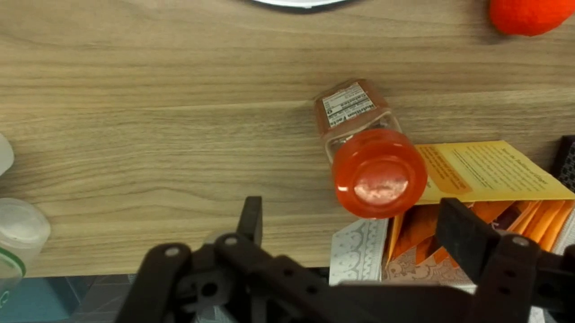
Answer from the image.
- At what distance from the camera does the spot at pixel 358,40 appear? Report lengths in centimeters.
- About 22.7 cm.
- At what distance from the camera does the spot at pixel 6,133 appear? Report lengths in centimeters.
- About 25.9 cm.
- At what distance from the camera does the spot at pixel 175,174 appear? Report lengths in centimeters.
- About 27.7 cm.
